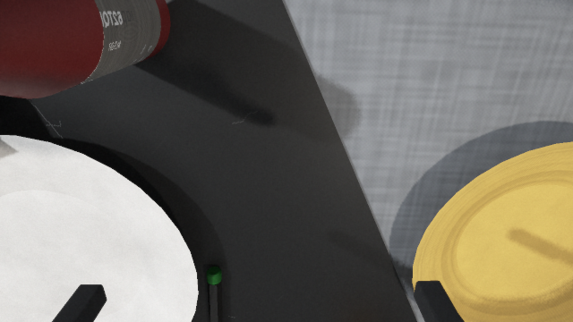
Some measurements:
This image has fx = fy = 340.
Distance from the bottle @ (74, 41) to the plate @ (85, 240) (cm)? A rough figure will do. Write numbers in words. Seventeen centimetres.
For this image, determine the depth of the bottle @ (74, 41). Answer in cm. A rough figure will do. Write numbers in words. Ten centimetres.
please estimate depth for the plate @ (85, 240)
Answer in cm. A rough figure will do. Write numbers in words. Twenty-three centimetres.
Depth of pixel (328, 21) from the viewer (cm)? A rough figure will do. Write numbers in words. Eighteen centimetres.
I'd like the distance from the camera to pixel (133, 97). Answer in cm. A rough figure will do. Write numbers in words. Nineteen centimetres.
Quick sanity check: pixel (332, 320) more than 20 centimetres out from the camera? Yes.
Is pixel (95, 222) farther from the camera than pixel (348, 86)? Yes.
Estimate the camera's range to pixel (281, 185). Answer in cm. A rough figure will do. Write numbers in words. Twenty-one centimetres.
